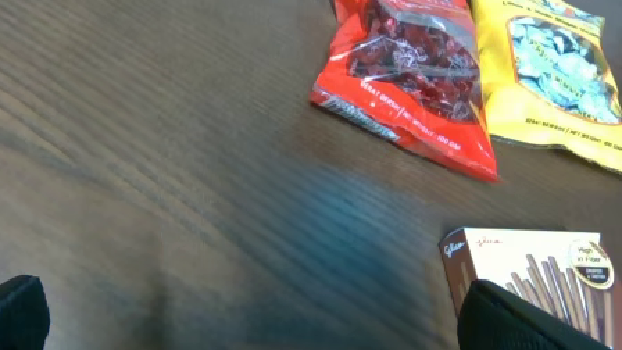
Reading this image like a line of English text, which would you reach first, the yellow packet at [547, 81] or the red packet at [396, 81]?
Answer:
the red packet
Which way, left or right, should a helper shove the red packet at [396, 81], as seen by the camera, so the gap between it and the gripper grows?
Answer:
right
